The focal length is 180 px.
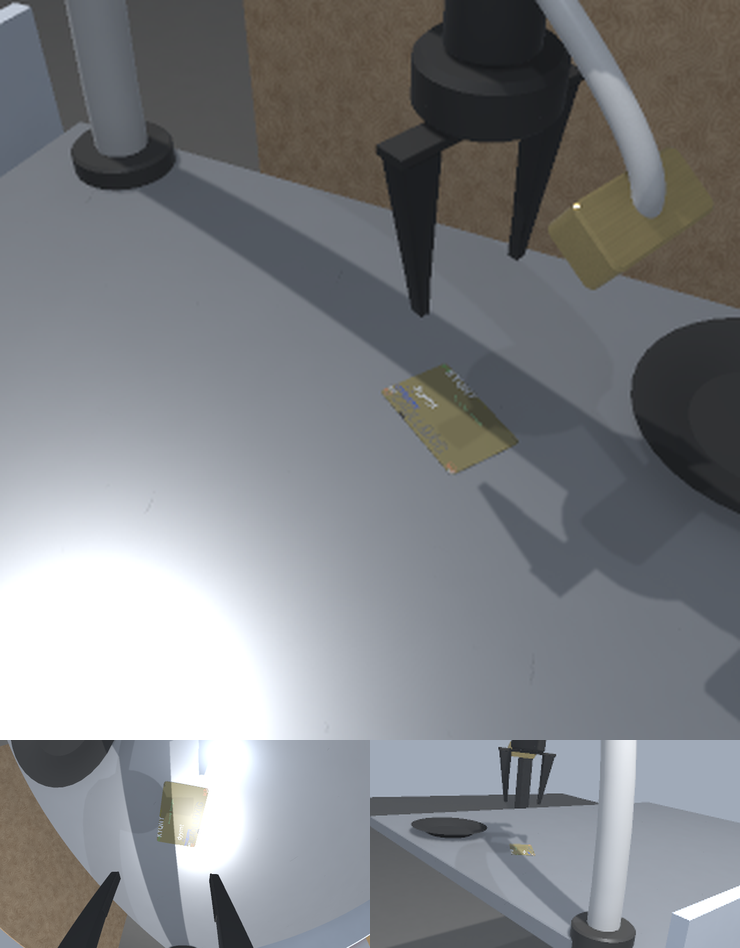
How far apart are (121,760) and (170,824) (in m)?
0.10

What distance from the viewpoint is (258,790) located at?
0.670ft

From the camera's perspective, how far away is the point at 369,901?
1.233 ft

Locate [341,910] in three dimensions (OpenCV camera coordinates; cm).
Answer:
(46.6, 19.7, 36.7)

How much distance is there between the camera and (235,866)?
27.2cm

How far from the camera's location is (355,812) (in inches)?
8.10

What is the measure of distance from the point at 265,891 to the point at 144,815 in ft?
0.82

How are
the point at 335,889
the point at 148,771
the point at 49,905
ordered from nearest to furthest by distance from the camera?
the point at 148,771
the point at 335,889
the point at 49,905

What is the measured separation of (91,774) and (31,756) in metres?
0.10

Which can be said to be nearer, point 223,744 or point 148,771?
point 223,744

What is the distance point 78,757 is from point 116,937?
73.3 centimetres

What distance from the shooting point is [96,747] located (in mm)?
166

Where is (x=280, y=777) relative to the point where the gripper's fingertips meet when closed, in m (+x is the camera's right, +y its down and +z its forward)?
(0.135, -0.107, 0.054)

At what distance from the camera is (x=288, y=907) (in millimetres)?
338

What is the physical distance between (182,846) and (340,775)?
260 mm

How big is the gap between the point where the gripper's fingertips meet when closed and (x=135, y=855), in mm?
141

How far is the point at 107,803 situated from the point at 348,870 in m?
0.48

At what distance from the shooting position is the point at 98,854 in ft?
0.88

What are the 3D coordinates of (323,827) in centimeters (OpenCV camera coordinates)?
(21.9, -2.6, 22.7)

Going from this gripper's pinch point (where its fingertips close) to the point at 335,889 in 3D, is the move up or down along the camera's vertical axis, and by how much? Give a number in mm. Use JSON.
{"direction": "down", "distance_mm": 81}

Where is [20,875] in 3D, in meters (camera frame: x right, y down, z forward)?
(-0.481, 0.092, 0.366)

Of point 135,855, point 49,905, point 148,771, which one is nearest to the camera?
point 148,771

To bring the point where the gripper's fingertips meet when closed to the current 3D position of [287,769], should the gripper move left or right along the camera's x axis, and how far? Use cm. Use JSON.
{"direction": "right", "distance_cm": 14.3}

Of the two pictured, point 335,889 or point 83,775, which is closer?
point 83,775

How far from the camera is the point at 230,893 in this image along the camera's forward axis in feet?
1.01

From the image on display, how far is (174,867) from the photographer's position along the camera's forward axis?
277 mm
